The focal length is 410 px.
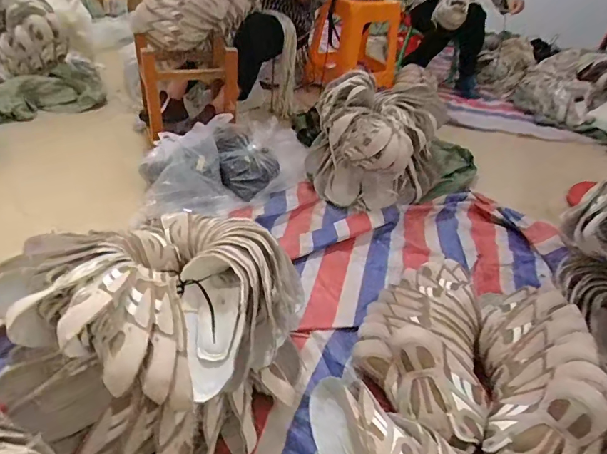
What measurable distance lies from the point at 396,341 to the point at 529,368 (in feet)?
0.835

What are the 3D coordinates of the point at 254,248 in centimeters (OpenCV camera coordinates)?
(-9.4, 4.1, 77.1)

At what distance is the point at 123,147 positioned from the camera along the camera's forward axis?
5.132ft

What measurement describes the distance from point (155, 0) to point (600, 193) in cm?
138.0

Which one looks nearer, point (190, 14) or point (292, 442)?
point (292, 442)

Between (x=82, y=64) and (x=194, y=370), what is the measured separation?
5.384 feet

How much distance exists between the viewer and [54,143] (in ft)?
4.788

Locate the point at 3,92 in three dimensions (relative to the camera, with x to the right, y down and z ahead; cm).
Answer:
(-113.6, -51.1, 152.7)

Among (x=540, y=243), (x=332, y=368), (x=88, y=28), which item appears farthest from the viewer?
(x=88, y=28)

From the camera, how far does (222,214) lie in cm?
124.1

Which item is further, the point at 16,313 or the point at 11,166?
the point at 11,166

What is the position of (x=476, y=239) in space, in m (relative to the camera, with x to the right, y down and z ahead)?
(0.512, 0.036, 1.212)

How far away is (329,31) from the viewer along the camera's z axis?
1865mm

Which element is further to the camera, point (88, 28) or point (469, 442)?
point (88, 28)

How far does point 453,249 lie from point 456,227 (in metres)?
0.084

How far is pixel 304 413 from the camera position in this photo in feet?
2.651

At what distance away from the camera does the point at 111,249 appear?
2.533 ft

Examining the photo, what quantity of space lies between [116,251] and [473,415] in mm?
723

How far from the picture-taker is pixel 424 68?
6.958 feet

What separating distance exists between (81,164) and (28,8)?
0.655 m

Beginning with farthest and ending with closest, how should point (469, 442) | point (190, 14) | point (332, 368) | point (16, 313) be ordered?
point (190, 14) > point (332, 368) > point (469, 442) > point (16, 313)

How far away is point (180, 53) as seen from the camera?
1447 millimetres

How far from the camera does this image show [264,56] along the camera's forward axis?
160.8 cm
